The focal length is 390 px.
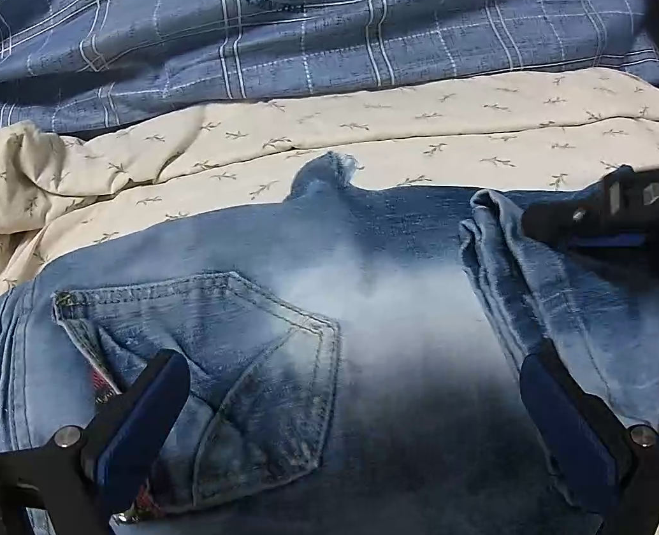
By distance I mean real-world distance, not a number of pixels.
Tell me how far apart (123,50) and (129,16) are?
41 millimetres

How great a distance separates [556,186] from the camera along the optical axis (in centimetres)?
24.9

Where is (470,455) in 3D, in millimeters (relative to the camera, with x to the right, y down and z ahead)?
(54, 75, 134)

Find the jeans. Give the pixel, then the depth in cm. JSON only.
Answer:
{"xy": [354, 376], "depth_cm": 15.7}

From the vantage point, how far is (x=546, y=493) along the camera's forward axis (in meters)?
0.117

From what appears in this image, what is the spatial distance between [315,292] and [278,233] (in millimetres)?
39

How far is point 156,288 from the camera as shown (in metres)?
0.180

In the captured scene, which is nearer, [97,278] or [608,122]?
[97,278]

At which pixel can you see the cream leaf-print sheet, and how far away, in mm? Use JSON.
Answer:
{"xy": [482, 121], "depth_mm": 320}

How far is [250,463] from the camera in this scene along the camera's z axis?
0.129 meters

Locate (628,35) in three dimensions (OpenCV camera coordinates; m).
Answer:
(0.427, -0.327, 0.361)

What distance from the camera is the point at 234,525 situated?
0.362ft

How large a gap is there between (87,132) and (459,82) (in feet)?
1.425

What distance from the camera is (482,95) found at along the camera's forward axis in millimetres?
351

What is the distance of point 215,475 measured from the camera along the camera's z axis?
0.403 feet

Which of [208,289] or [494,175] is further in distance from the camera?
[494,175]

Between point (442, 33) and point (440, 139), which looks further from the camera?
point (442, 33)

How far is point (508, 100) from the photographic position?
33.8 centimetres

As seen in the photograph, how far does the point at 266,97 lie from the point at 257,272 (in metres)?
0.270
